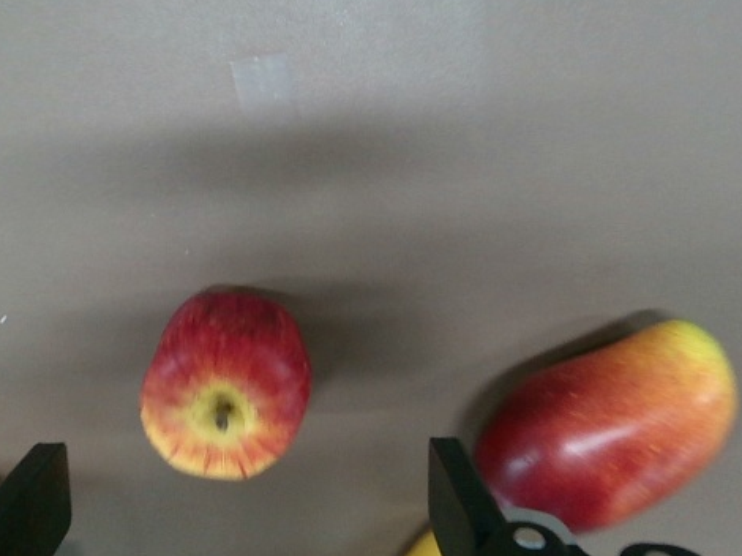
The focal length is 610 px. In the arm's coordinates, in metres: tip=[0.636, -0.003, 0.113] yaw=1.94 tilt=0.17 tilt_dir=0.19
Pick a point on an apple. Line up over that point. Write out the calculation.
Apple: at (226, 381)
Going straight down, the gripper lands at: (269, 337)
Error right in the image ≈ -0.015 m
Error up in the image ≈ -0.012 m
Image right, in the arm's axes = (cos(yaw), sin(yaw)) = (cos(1.94), sin(1.94)) = (-0.361, 0.933)
Image up, in the arm's axes = (-sin(yaw), cos(yaw)) = (-0.933, -0.361)
Move = error right × image right + error up × image up = -0.015 × (-0.361, 0.933) + (-0.012) × (-0.933, -0.361) = (0.017, -0.010) m
Target = tip + move = (0.636, -0.003) + (0.017, -0.010) = (0.653, -0.013) m
Length of the move = √(0.017² + (-0.010)²) = 0.01972 m
Lined up before moving (within 0.02 m)? 0.01972 < 0.02, so yes
